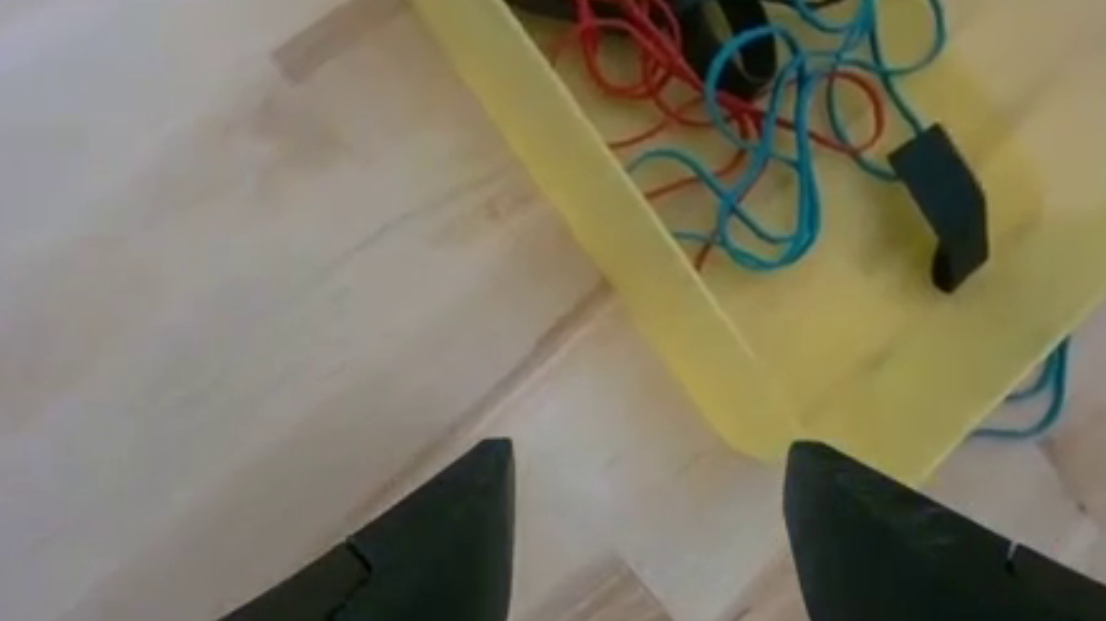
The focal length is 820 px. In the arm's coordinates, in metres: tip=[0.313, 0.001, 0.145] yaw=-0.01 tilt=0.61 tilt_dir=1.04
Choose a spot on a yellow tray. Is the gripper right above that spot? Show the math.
Yellow tray: pixel (821, 349)
Where the gripper would land: (458, 476)
Gap right in the image ≈ 0.120 m
Gap up in the image ≈ 0.041 m
Image right, in the arm's axes = (cos(yaw), sin(yaw)) = (cos(-0.01), sin(-0.01)) = (1.000, -0.010)
Image up, in the arm's axes = (-sin(yaw), cos(yaw)) = (0.010, 1.000)
Move = gap right * image right + gap up * image up = 0.120 * (1.000, -0.010) + 0.041 * (0.010, 1.000) = (0.120, 0.040) m
Goal = tip + move = (0.313, 0.001) + (0.120, 0.040) = (0.433, 0.041) m
Distance to move = sqrt(0.120^2 + 0.040^2) = 0.126 m
Lined up (within 0.02 m)? 0.126 >= 0.02, so no
